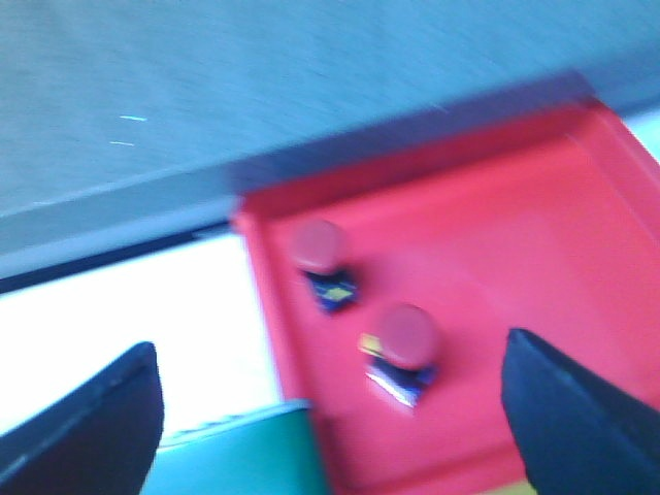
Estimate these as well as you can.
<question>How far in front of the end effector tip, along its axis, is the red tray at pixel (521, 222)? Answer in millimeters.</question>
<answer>293</answer>
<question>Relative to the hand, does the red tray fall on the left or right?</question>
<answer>right</answer>
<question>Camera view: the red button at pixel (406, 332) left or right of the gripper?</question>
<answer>right</answer>
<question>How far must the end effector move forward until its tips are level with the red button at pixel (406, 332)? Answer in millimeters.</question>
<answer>155</answer>
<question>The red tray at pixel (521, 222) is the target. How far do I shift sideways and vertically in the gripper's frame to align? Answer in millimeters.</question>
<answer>152 right, 63 down</answer>
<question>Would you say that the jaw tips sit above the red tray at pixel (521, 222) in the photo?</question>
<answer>no</answer>
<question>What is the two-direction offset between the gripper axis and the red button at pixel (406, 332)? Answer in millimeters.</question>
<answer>42 right, 83 down</answer>
